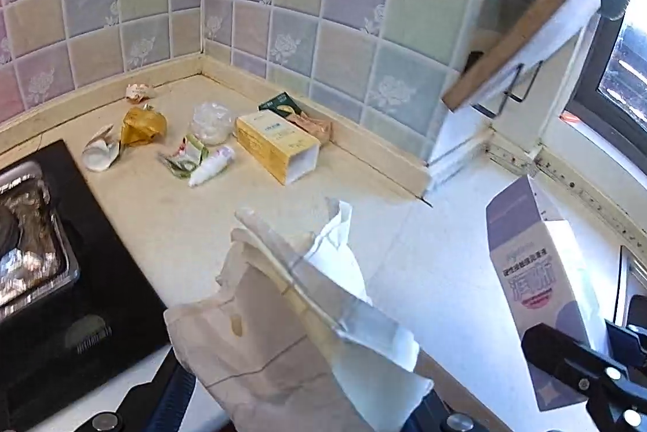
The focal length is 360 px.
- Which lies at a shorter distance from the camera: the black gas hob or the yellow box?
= black gas hob
